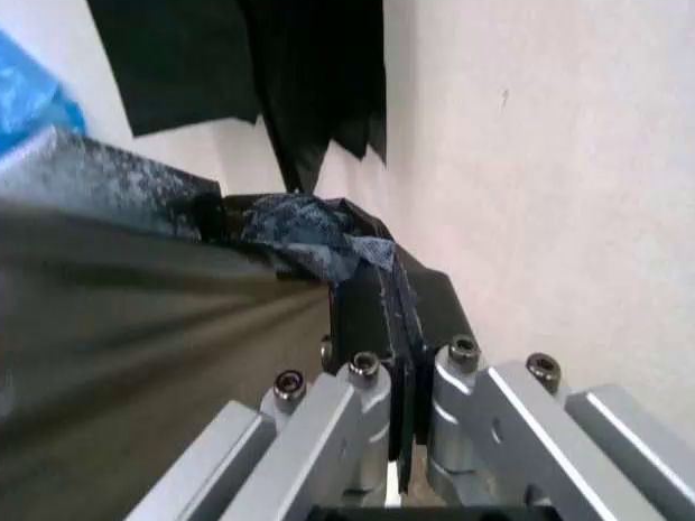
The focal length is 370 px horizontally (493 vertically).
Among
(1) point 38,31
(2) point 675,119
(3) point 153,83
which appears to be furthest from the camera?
(1) point 38,31

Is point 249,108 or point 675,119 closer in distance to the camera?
point 675,119

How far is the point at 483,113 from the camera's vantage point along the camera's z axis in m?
0.31

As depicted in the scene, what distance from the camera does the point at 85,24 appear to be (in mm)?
472

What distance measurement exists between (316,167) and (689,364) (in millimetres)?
371

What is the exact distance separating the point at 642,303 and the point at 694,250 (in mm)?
53

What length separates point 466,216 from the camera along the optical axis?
36.6 cm

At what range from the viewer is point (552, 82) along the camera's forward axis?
0.28 meters

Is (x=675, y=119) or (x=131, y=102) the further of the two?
(x=131, y=102)

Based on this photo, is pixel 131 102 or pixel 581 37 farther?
pixel 131 102

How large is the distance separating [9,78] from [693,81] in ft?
2.67

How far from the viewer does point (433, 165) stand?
0.35 meters

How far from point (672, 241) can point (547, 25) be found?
0.549 ft

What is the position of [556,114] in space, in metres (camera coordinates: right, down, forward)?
(0.163, -0.085, 0.286)

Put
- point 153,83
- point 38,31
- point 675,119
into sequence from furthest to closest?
point 38,31
point 153,83
point 675,119

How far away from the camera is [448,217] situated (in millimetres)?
377

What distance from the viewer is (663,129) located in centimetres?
26.1

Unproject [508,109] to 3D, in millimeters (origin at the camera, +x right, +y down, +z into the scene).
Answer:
(131, -93, 300)

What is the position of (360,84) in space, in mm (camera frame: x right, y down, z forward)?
(10, -109, 301)

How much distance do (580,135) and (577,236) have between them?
0.07 metres

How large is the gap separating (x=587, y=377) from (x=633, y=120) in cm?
22.0

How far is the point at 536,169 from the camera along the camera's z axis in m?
0.31

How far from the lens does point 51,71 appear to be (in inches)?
22.04
